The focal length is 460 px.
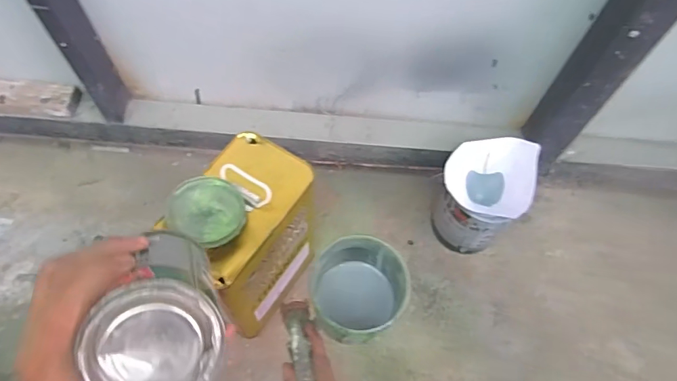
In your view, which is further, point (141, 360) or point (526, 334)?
point (526, 334)

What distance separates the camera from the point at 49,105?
66.1cm

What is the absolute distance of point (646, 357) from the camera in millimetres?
692

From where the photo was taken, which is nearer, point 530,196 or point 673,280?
point 530,196

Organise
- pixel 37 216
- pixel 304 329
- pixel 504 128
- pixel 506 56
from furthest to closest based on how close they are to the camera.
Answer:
pixel 37 216 > pixel 504 128 > pixel 506 56 > pixel 304 329

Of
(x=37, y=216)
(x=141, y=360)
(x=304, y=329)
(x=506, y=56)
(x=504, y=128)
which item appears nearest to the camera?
(x=141, y=360)

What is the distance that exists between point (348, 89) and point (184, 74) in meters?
0.24

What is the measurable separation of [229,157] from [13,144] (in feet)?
1.80

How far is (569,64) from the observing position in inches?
22.43

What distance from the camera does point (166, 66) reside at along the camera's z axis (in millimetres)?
650

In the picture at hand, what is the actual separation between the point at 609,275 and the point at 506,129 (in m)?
0.32

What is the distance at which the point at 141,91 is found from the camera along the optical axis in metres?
0.68

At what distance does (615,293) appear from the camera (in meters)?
0.75

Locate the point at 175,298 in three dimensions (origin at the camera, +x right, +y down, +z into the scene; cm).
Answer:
(-8.5, 5.7, 24.2)

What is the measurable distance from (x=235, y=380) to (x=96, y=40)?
487 mm

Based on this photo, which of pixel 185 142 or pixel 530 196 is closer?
pixel 530 196

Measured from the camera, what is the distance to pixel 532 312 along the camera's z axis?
710 millimetres

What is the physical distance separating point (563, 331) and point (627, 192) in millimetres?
287

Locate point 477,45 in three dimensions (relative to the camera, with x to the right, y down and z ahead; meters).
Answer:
(0.180, -0.188, 0.597)

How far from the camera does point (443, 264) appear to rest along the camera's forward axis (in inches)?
29.03

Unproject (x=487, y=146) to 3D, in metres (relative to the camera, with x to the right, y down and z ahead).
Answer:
(0.209, -0.062, 0.651)

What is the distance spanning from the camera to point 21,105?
666 mm

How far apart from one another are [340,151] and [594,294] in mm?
472
